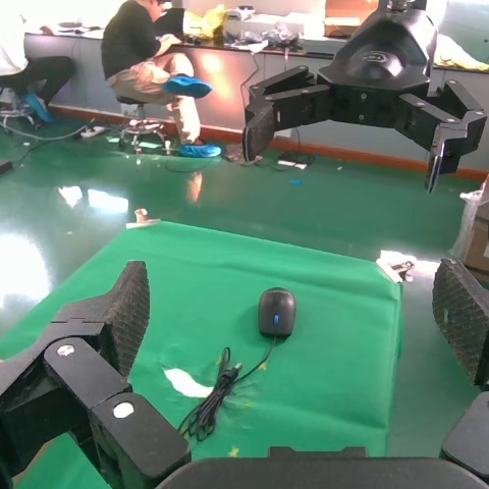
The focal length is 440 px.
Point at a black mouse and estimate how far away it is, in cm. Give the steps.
Position in the image: (276, 311)
Edge pixels: (277, 287), (277, 338)
Span in pixels = 338 - 287 = 51 px
True span ≈ 8.0 cm
Distance from the camera = focal length · true span / span in pixels = 440 · 8.0 / 51 = 69.0 cm
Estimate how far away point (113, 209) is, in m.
2.721
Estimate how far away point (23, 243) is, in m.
2.379
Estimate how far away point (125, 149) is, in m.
3.495
